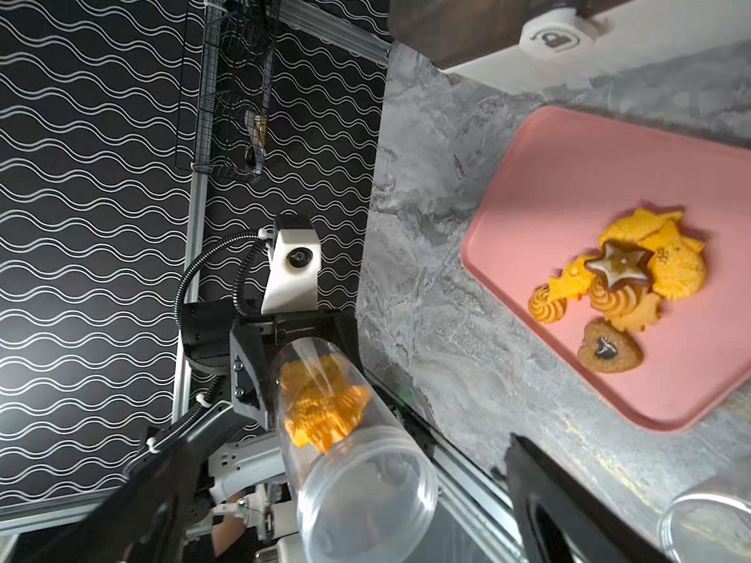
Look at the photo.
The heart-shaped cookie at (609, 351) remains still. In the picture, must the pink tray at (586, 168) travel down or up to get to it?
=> down
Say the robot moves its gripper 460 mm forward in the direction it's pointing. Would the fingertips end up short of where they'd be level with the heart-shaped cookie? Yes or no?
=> no
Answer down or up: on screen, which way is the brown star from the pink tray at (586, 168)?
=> down
